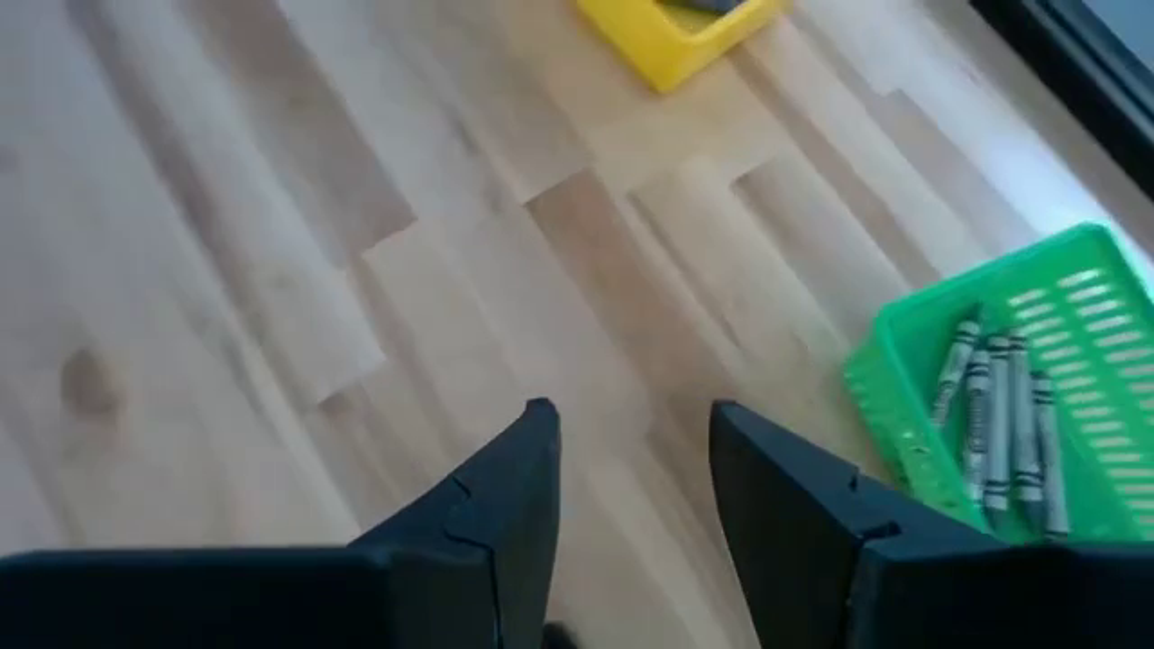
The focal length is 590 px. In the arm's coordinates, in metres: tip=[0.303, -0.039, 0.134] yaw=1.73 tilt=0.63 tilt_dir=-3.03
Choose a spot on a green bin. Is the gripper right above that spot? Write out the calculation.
Green bin: at (1010, 415)
Where the gripper would land: (601, 458)
Offset right in the picture ≈ 0.184 m
Offset up in the picture ≈ 0.019 m
Picture right, in the arm's axes = (cos(yaw), sin(yaw)) = (cos(1.73), sin(1.73)) = (-0.159, 0.987)
Picture up, in the arm's axes = (-sin(yaw), cos(yaw)) = (-0.987, -0.159)
Move = offset right × picture right + offset up × picture up = 0.184 × (-0.159, 0.987) + 0.019 × (-0.987, -0.159) = (-0.048, 0.179) m
Goal = tip + move = (0.303, -0.039) + (-0.048, 0.179) = (0.255, 0.140) m
Length of the move = √((-0.048)² + 0.179²) = 0.185 m
Lined up (within 0.02 m)? 0.185 ≥ 0.02, so no
